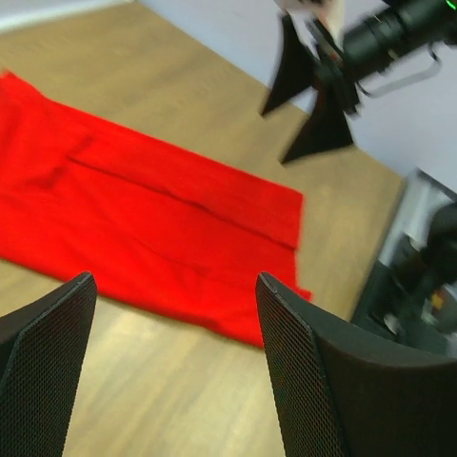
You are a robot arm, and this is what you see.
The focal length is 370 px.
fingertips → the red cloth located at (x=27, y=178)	14 in
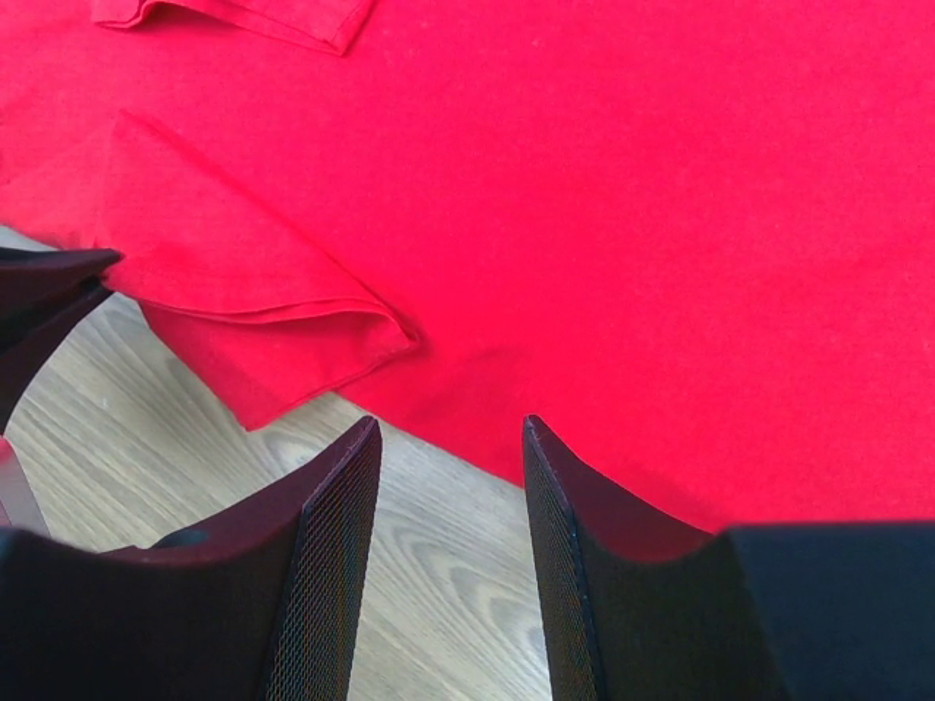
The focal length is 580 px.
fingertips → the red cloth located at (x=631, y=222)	5 in
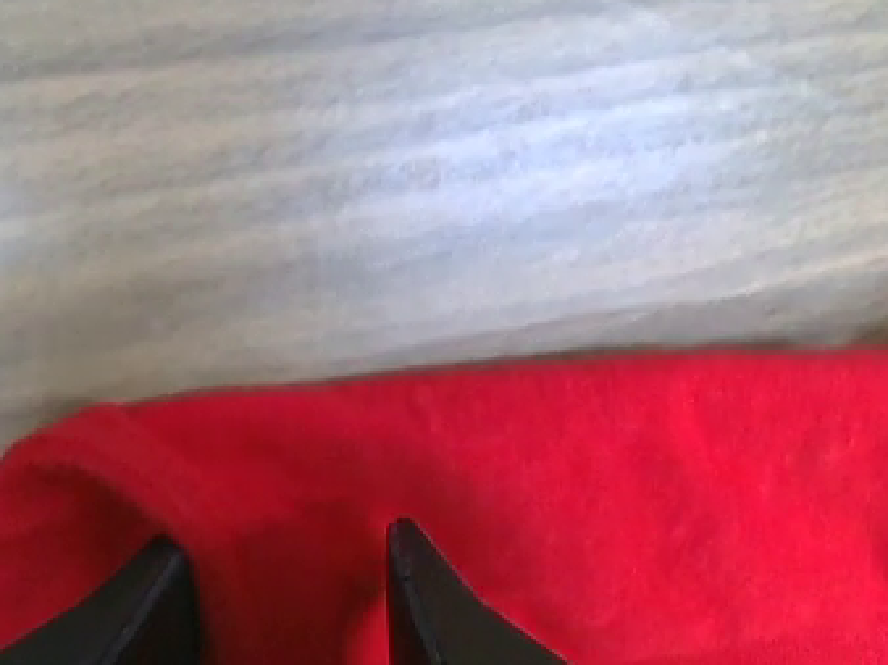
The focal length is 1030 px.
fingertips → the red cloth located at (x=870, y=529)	4 in
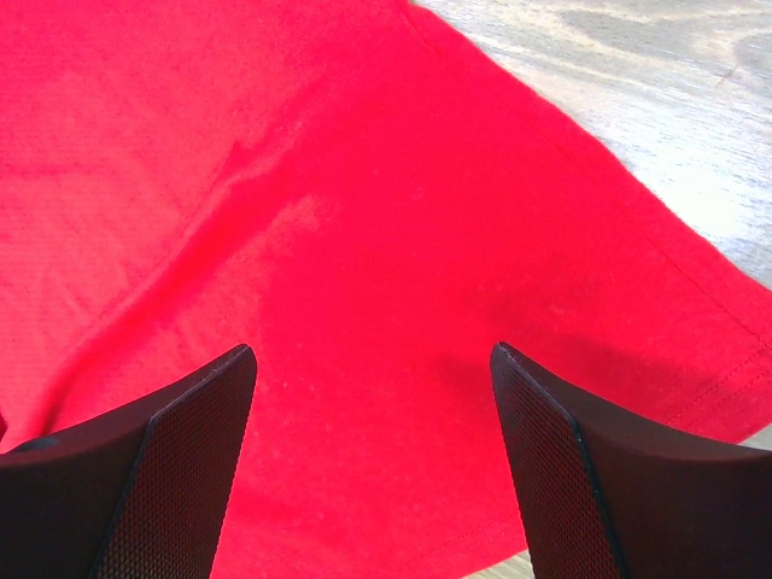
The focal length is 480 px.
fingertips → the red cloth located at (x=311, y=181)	4 in
